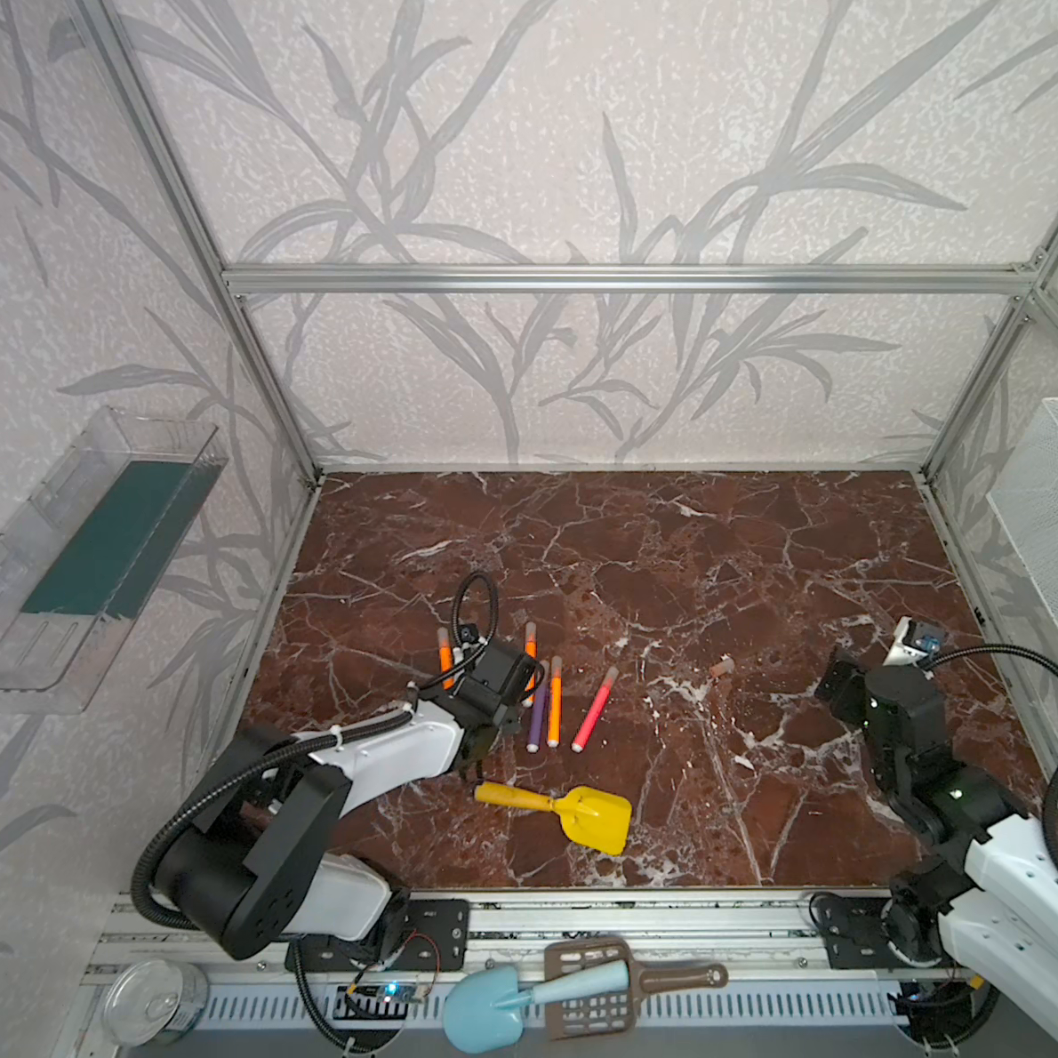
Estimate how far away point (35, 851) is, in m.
0.670
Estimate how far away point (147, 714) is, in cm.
84.0
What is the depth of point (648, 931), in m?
0.767
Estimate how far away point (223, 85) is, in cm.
78.8
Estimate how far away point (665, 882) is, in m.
0.791
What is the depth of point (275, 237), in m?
0.939
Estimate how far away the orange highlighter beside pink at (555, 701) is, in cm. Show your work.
True span ≈ 13.5 cm
Endpoints: (555, 654), (555, 748)
Span in the image = 748 - 654 = 94 px
Focal length ≈ 650 px
Distance from the camera = focal length * true span / span in the image = 650 * 13.5 / 94 = 93.4 cm
